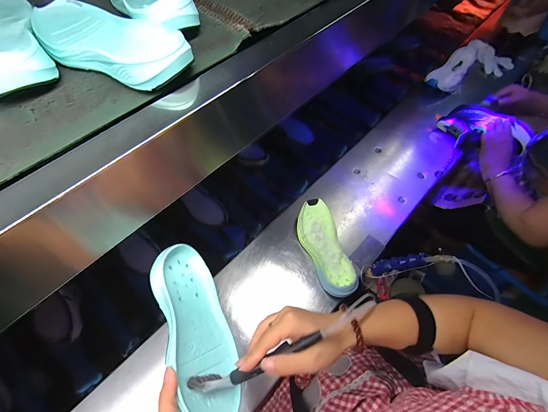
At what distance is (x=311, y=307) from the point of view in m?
0.57

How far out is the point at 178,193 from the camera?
1.576 ft

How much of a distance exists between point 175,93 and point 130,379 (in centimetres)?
54.4

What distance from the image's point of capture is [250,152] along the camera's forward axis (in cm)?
73.6

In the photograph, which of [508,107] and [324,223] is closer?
[324,223]

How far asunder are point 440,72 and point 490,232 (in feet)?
1.77

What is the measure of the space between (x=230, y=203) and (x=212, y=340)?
429 mm

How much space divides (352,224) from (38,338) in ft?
2.40

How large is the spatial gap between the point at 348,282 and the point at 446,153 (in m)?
0.53

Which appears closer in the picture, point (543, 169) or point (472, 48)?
point (543, 169)

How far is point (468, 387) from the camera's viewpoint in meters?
0.28

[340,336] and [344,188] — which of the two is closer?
[340,336]

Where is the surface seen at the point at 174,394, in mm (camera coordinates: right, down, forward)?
(-107, 203, 286)

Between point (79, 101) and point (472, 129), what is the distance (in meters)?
0.92

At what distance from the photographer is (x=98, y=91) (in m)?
0.29

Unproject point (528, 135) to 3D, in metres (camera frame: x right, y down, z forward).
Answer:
(0.654, -0.182, 0.680)

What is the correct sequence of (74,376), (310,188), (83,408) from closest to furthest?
(83,408)
(74,376)
(310,188)

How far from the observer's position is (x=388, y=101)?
3.137 ft

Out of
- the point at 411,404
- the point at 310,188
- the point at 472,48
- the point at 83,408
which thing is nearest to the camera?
the point at 411,404

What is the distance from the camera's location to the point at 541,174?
597mm

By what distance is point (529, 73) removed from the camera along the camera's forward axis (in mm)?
959

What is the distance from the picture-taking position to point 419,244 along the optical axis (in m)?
1.13

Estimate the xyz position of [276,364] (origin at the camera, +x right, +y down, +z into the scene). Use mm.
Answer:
(2, 164, 273)
